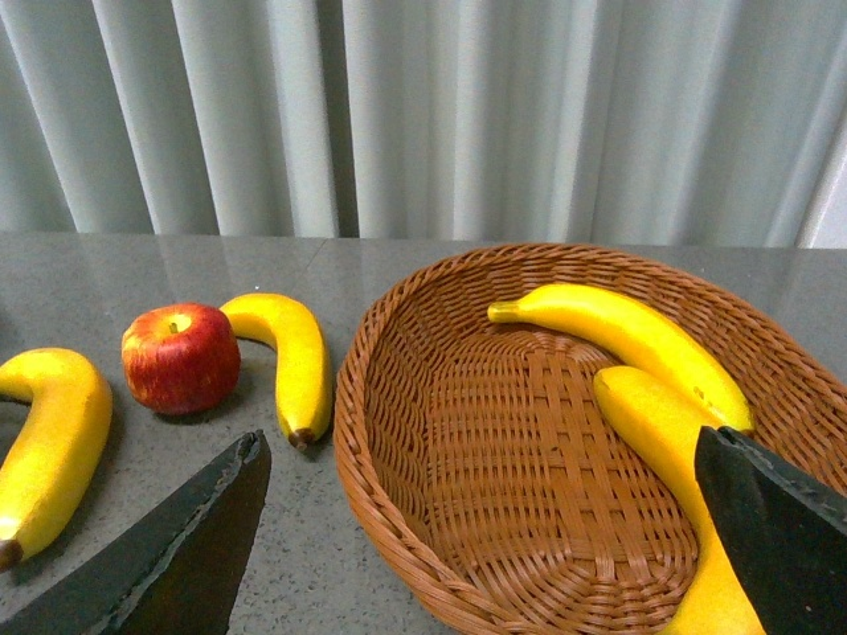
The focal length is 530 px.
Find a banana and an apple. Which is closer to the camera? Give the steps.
Banana: pixel (50, 462), depth: about 27.0 cm
Apple: pixel (180, 356), depth: about 32.4 cm
Compare the depths: 27.0 < 32.4
Closer: banana
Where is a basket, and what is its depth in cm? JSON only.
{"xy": [522, 521], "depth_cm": 26.6}
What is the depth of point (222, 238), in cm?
63.5
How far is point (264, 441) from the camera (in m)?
0.097
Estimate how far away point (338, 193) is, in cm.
63.2
